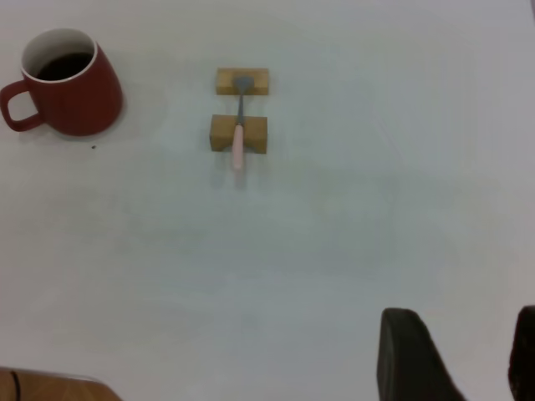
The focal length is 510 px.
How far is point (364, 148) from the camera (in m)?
0.567
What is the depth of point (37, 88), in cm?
51.2
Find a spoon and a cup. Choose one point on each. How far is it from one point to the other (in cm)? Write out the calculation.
Spoon: at (238, 125), depth ≈ 54.0 cm
Cup: at (71, 88), depth ≈ 50.9 cm
Difference in the image plane ≈ 16.7 cm
Depth difference = 54.0 − 50.9 = 3.1 cm
Straight-line distance = √(difference in the image plane² + depth difference²) = √(16.7² + 3.1²) = 17.0 cm
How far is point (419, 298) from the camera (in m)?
0.486
